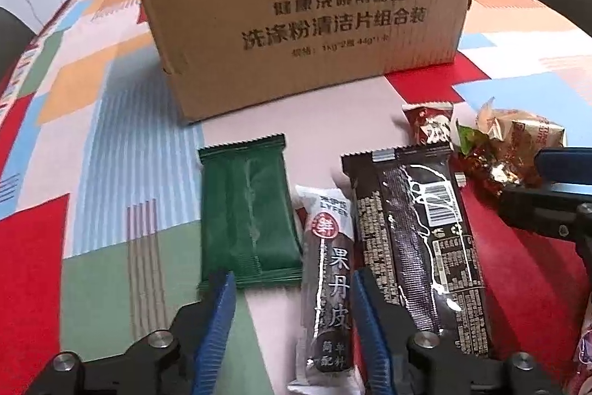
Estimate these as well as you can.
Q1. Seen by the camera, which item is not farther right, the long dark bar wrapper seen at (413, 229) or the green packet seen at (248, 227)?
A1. the green packet

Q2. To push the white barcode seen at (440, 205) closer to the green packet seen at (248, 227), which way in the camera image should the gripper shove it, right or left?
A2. left

